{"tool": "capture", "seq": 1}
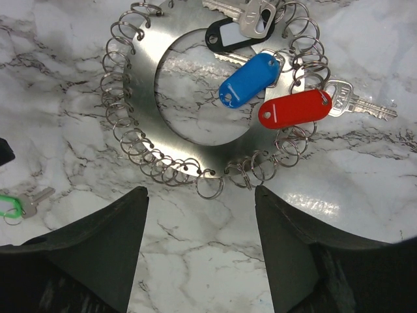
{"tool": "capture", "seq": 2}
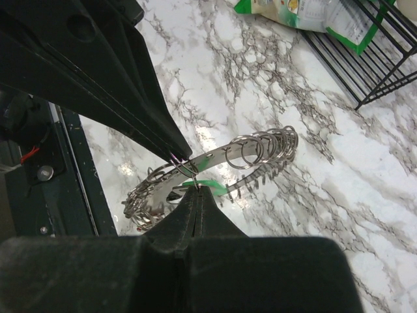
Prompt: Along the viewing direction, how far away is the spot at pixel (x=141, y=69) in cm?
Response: 14.2 centimetres, roughly.

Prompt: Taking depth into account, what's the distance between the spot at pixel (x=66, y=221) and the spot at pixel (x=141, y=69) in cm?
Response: Roughly 39.7 centimetres.

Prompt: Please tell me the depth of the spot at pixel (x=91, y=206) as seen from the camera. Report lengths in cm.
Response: That's 44.7 centimetres.

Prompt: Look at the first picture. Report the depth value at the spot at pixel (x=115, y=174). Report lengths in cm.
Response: 23.2 centimetres.

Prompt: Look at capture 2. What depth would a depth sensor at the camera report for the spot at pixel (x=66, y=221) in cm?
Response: Estimated at 43.9 centimetres.

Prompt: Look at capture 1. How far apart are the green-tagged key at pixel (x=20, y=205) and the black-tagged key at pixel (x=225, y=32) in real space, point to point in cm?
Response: ~26.1 centimetres

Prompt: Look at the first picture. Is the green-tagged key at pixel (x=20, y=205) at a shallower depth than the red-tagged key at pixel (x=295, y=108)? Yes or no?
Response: no

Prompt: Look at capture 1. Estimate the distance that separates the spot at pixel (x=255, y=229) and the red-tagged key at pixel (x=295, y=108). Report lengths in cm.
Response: approx 10.5 centimetres

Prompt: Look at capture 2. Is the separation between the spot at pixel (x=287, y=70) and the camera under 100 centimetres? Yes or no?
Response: yes

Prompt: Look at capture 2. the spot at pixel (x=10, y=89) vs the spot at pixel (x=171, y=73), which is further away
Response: The spot at pixel (x=171, y=73), I'd say.

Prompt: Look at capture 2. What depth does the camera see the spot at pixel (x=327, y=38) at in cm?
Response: Roughly 50.5 centimetres.

